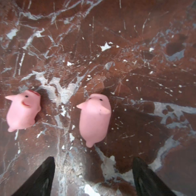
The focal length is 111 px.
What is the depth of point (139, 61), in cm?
12.4
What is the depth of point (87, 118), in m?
0.105
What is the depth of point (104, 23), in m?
0.141
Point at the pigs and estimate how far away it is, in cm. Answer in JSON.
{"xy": [95, 117], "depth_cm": 10.3}
